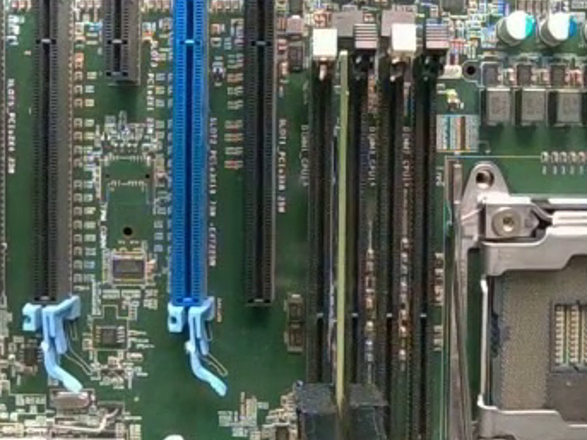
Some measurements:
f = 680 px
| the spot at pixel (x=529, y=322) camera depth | 20 cm. |
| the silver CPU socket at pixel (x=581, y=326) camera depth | 21 cm. |
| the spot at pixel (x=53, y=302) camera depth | 20 cm. |
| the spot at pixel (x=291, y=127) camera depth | 20 cm. |
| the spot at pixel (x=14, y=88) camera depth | 20 cm. |
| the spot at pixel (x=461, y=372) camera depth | 20 cm. |
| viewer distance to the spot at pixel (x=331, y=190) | 20 cm. |
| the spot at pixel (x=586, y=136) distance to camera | 20 cm. |
